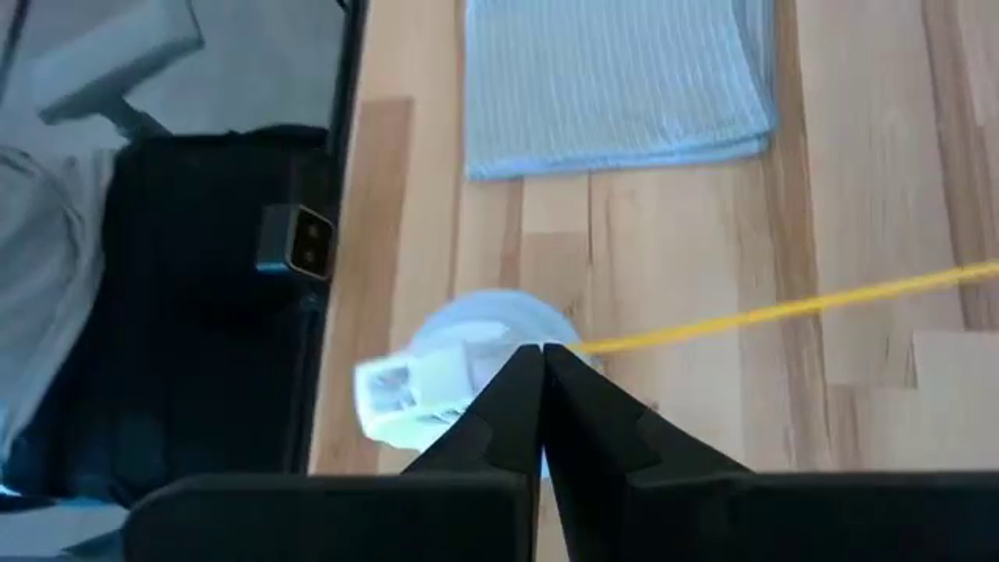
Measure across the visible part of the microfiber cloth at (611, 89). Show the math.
Real size ≈ 21.3 cm
Opposite edges: (465, 89), (771, 89)
Size in the image = 771 - 465 = 306 px
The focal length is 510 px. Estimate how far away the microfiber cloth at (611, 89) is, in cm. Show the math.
Distance from the camera = focal length × real size / size in the image = 510 × 21.3 / 306 = 35.5 cm
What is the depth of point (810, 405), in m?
0.291
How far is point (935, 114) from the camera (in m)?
0.310
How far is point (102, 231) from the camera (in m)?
0.644
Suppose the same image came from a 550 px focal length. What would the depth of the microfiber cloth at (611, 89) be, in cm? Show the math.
Distance from the camera = focal length × real size / size in the image = 550 × 21.3 / 306 = 38.3 cm
